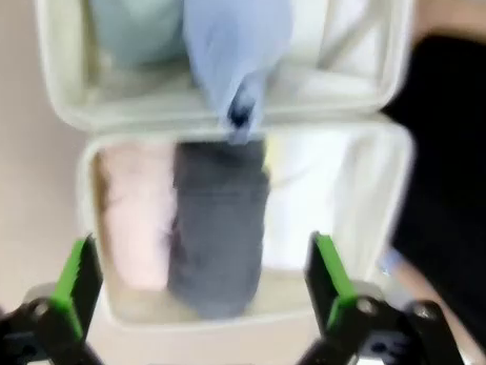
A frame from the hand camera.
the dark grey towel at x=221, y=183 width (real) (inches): 3
